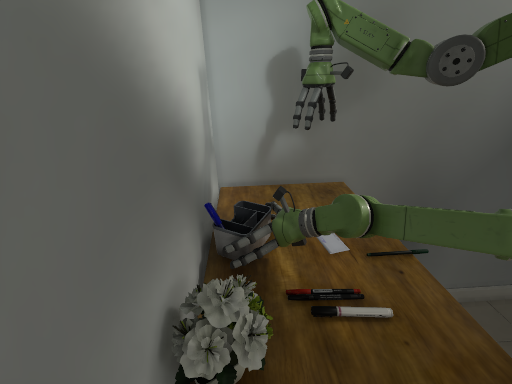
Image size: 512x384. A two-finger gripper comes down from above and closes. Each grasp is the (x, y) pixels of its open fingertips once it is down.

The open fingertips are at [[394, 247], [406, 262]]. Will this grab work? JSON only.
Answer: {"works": true}

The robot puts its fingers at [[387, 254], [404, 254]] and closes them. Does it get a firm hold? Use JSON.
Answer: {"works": false, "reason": "too_narrow"}

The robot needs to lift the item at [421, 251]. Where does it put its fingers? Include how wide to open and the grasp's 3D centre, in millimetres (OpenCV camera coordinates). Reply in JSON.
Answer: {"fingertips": [[392, 248], [405, 261]], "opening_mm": 44, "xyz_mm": [329, 144, 555]}

